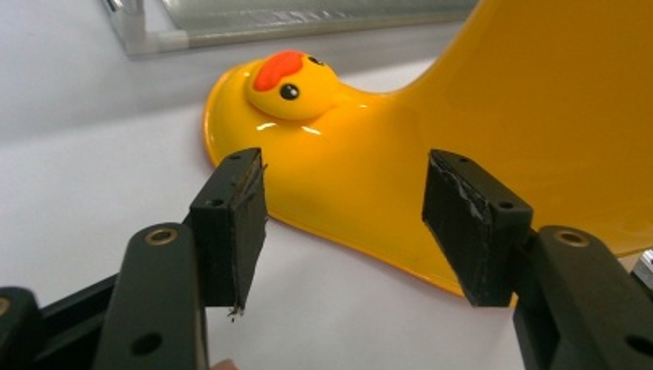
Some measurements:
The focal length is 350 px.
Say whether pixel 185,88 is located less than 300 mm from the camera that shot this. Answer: yes
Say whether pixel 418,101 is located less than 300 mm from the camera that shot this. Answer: yes
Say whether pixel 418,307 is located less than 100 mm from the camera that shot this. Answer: no
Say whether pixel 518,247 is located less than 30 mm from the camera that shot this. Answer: no
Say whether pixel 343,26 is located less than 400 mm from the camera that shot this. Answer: yes
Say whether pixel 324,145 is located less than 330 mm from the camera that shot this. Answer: yes
